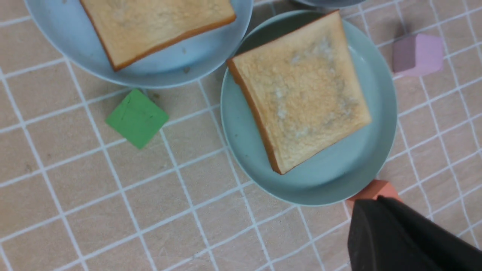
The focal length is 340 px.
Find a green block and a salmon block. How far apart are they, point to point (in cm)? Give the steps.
Green block: pixel (138, 117), depth ≈ 26.6 cm
Salmon block: pixel (377, 190), depth ≈ 32.8 cm
Offset across the image ≈ 22.1 cm
Depth offset = 32.8 - 26.6 = 6.2 cm
Distance = √(offset across the image² + depth offset²) = √(22.1² + 6.2²) = 23.0 cm
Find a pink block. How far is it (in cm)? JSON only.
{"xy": [418, 55], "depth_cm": 35.0}
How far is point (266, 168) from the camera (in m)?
0.330
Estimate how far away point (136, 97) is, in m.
0.268
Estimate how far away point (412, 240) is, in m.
0.092
